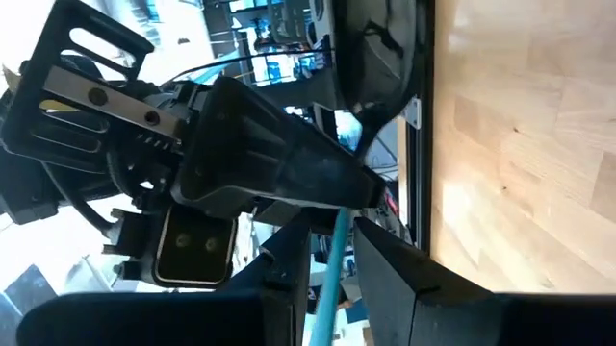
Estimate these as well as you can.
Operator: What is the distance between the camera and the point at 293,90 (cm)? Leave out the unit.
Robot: 49.1
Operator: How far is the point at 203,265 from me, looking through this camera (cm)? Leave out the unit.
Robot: 17.5
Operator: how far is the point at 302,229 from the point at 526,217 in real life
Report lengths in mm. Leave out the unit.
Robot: 313
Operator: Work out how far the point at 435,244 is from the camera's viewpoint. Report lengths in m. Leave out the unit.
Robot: 0.574
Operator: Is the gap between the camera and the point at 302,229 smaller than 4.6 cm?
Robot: No.
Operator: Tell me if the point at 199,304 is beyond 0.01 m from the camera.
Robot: Yes.
